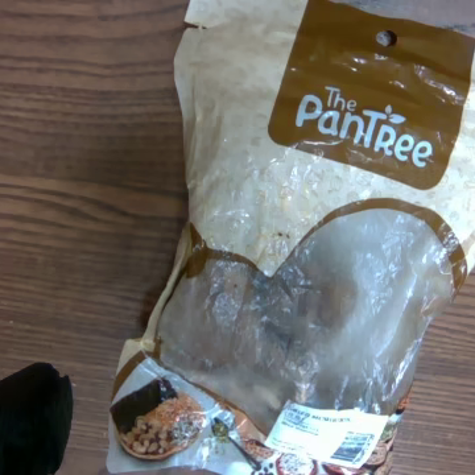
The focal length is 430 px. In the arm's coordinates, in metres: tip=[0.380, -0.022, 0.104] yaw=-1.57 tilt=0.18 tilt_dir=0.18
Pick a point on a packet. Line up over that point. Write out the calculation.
Packet: pixel (374, 127)
Going straight down, the gripper lands at: (274, 271)
Gap right in the picture ≈ 0.037 m
Gap up in the picture ≈ 0.056 m
Picture right, in the arm's axes = (cos(yaw), sin(yaw)) = (cos(-1.57), sin(-1.57)) = (0.001, -1.000)
Picture up, in the arm's axes = (-sin(yaw), cos(yaw)) = (1.000, 0.001)
Move = gap right * picture right + gap up * picture up = 0.037 * (0.001, -1.000) + 0.056 * (1.000, 0.001) = (0.056, -0.037) m
Goal = tip + move = (0.380, -0.022) + (0.056, -0.037) = (0.436, -0.059) m
Distance to move = sqrt(0.056^2 + (-0.037)^2) = 0.067 m
Lined up already (within 0.02 m)? 0.067 >= 0.02, so no
